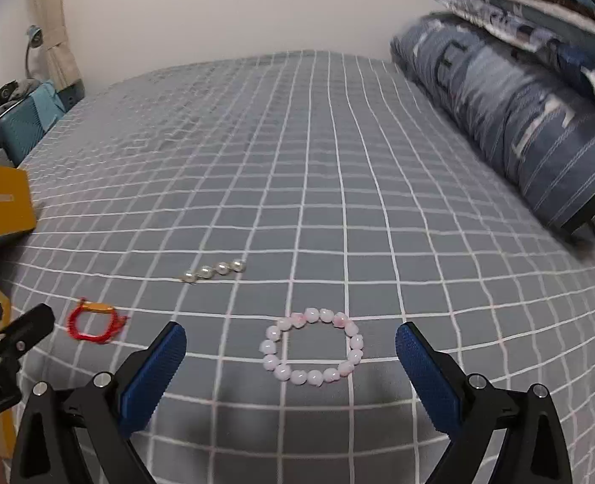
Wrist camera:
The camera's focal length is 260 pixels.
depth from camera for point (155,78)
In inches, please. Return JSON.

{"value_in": 29.4}

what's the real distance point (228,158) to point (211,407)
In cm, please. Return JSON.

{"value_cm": 36.1}

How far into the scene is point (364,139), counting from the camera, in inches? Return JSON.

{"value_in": 17.5}

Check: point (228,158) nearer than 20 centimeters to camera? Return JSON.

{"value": false}

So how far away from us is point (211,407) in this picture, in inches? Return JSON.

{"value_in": 6.1}

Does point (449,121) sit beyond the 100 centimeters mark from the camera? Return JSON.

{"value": false}

